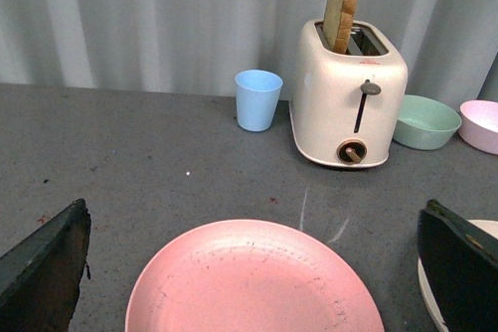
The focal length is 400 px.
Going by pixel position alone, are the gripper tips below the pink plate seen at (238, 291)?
No.
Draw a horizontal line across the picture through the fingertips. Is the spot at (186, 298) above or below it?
Below.
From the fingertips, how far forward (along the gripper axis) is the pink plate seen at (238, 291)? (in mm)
188 mm.
